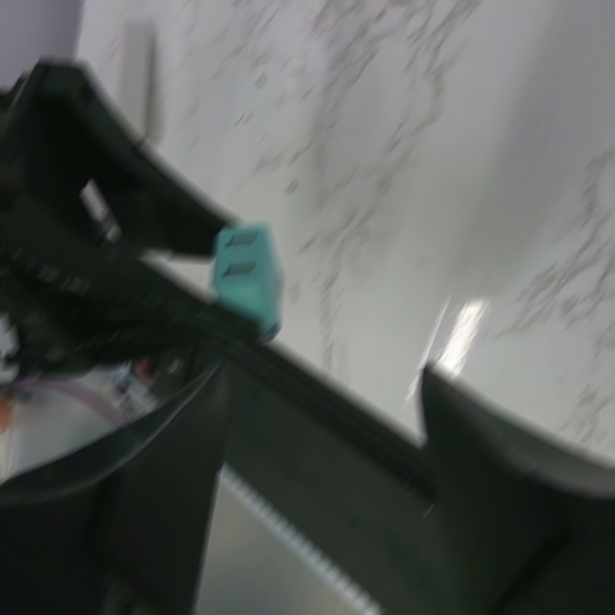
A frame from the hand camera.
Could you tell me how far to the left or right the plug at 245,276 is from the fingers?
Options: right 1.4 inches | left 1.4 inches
left 1.4 inches
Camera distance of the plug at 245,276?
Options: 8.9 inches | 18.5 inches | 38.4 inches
8.9 inches
